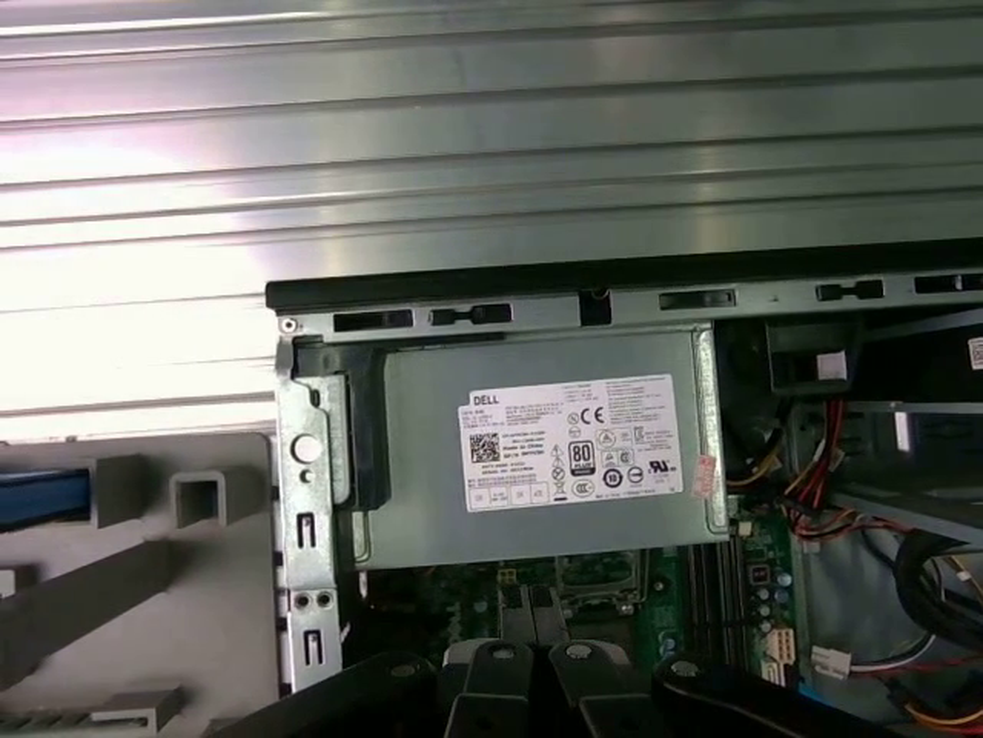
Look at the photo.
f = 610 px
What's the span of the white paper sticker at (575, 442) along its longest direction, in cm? 7.7 centimetres
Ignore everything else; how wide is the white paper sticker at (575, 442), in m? 0.042 metres
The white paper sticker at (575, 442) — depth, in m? 0.216 metres
